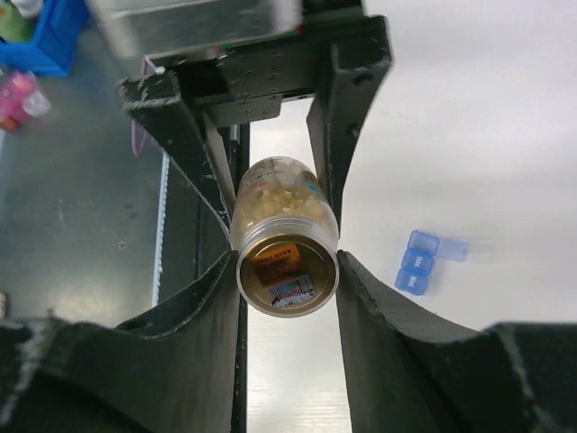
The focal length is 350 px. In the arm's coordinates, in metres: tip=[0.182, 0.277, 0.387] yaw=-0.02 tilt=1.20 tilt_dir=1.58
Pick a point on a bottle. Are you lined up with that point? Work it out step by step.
Bottle: at (283, 229)
Spot straight below the gripper: (289, 258)
Error right in the image ≈ 0.000 m
Error up in the image ≈ 0.008 m
Image right, in the arm's axes = (cos(yaw), sin(yaw)) = (cos(-0.02), sin(-0.02)) = (1.000, -0.020)
Image up, in the arm's axes = (-sin(yaw), cos(yaw)) = (0.020, 1.000)
Move = error right * image right + error up * image up = 0.000 * (1.000, -0.020) + 0.008 * (0.020, 1.000) = (0.000, 0.008) m
New position = tip + move = (0.182, 0.277) + (0.000, 0.008) = (0.182, 0.285) m
Length of the move = sqrt(0.000^2 + 0.008^2) = 0.008 m
Lined up (within 0.02 m)? 0.008 < 0.02, so yes
